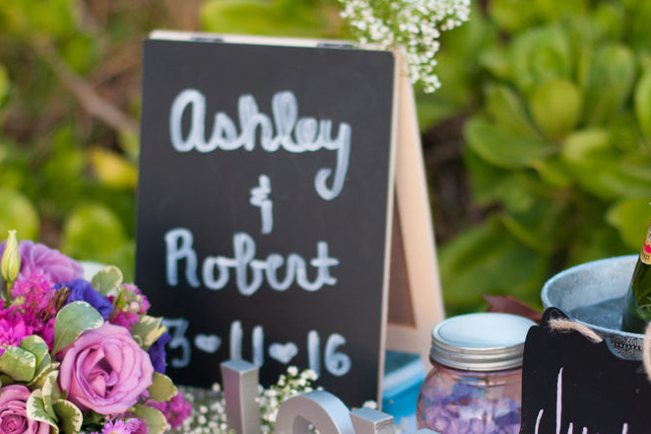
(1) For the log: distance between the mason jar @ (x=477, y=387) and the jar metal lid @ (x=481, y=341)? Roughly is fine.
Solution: About 4 centimetres, straight-line.
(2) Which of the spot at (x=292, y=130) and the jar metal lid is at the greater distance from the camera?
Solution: I'd go with the spot at (x=292, y=130).
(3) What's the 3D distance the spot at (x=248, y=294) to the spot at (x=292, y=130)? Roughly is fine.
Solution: About 16 centimetres apart.
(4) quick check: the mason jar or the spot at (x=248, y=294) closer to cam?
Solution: The mason jar, I think.
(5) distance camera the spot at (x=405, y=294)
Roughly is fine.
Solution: It's roughly 136 centimetres from the lens.
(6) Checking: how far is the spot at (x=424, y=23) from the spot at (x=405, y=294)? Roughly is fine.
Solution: About 28 centimetres, straight-line.
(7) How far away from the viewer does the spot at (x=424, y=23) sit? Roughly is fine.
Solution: Maybe 124 centimetres.
